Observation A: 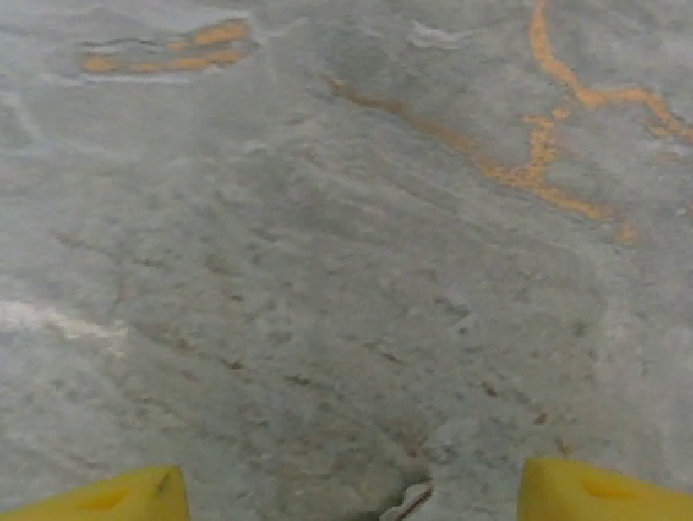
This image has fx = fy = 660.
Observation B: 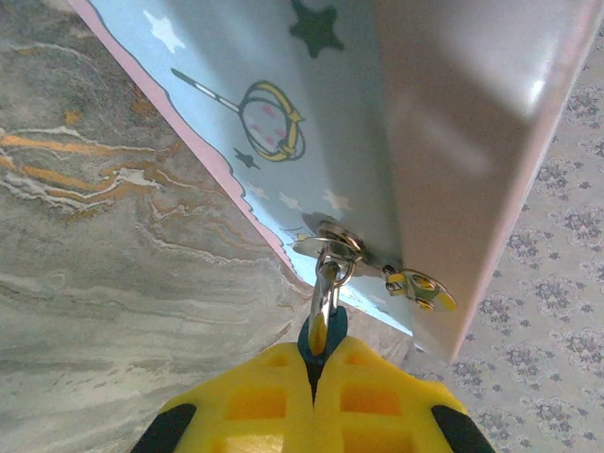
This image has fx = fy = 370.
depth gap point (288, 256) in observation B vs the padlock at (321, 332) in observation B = 0.058 meters
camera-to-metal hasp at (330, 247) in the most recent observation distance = 0.098 meters
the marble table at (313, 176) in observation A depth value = 0.093 meters
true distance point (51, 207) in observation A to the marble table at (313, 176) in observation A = 0.038 meters
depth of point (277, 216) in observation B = 0.111 meters
